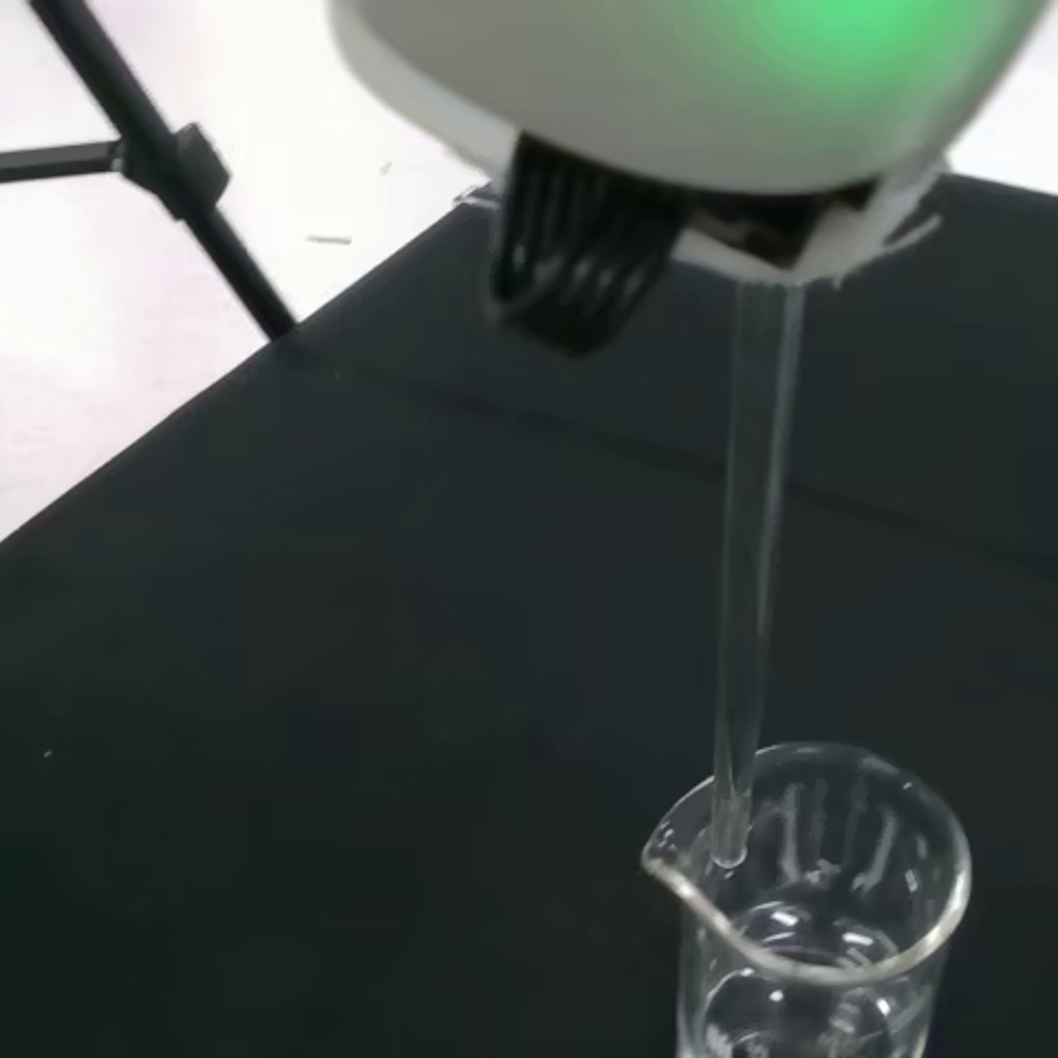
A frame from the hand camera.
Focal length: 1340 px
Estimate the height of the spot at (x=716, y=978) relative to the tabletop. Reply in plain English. It's 7.5 cm up.
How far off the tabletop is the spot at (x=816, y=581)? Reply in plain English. It's 0.0 cm up.
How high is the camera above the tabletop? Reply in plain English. It's 35.0 cm up.
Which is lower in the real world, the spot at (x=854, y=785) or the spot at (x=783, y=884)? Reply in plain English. The spot at (x=783, y=884) is lower.
